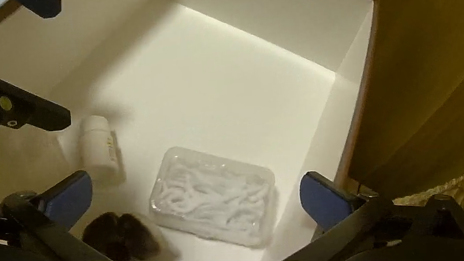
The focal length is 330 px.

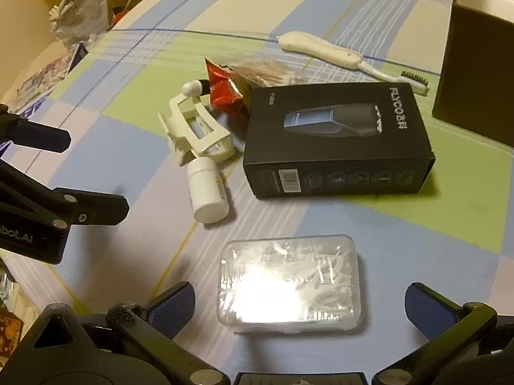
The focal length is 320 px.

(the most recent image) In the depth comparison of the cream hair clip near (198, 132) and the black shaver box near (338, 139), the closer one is the black shaver box.
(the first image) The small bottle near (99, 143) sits twenty-five centimetres from the camera.
